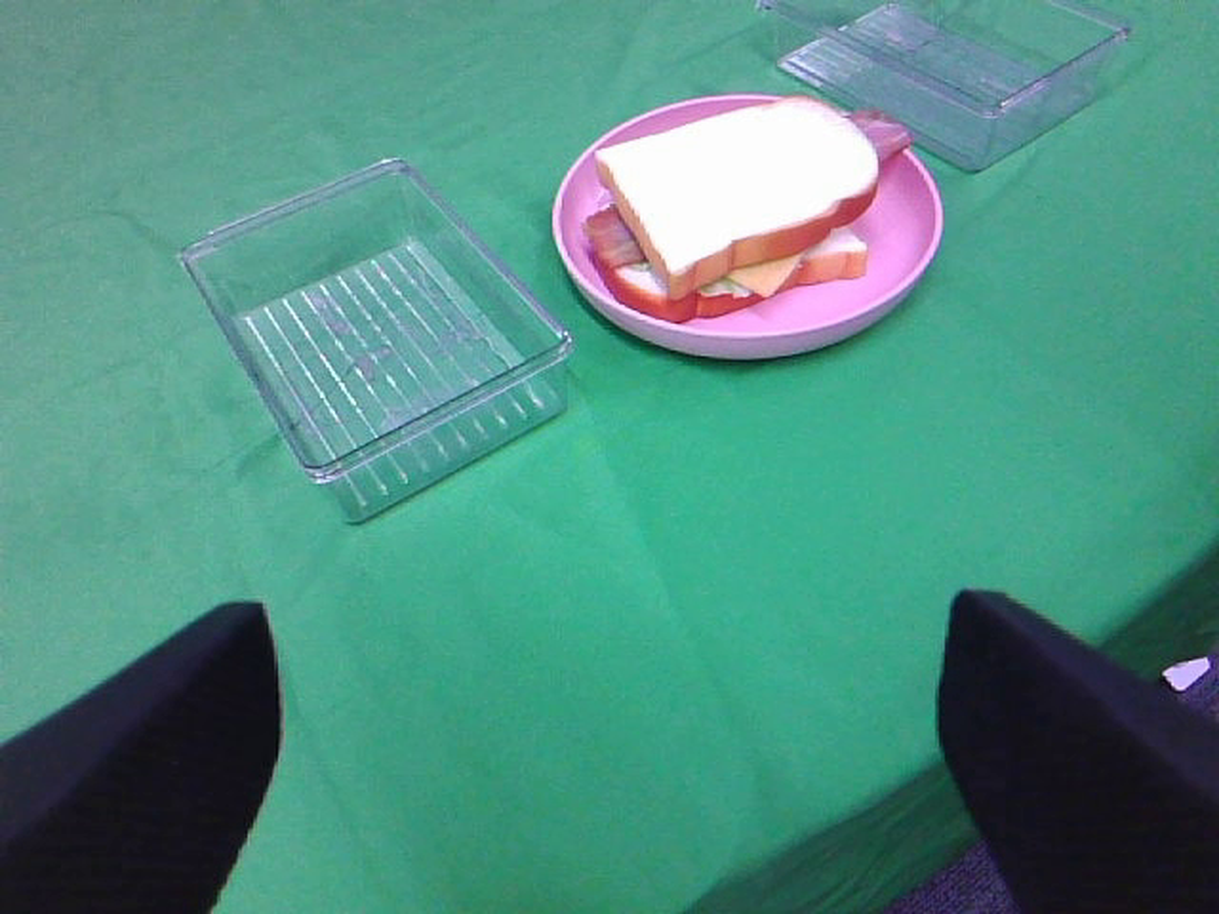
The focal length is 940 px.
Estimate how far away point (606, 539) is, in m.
0.42
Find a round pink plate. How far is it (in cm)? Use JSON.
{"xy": [806, 318], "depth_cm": 49.7}
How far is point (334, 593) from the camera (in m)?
0.41
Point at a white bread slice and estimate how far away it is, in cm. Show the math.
Location: (726, 191)
Edges: (630, 227), (867, 139)
Size in pixels = sqrt((867 - 630)**2 + (227 - 139)**2) = 253 px
Real size ~ 14.0 cm
Distance from the camera = focal length * real size / size in pixels = 940 * 14.0 / 253 = 52.0 cm
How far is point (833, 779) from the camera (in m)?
0.35
